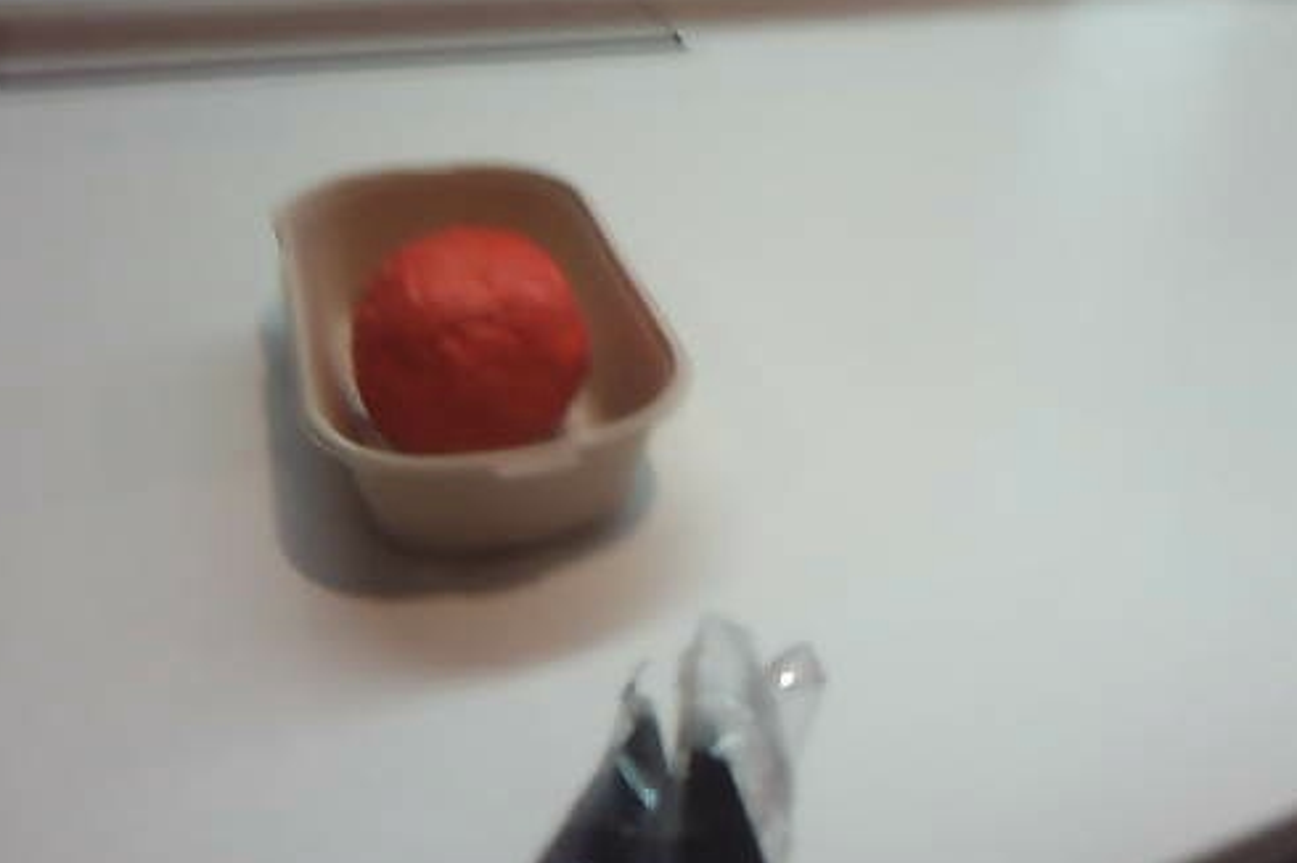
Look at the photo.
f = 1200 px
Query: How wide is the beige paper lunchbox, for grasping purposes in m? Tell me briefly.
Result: For the beige paper lunchbox, the width is 0.113 m.
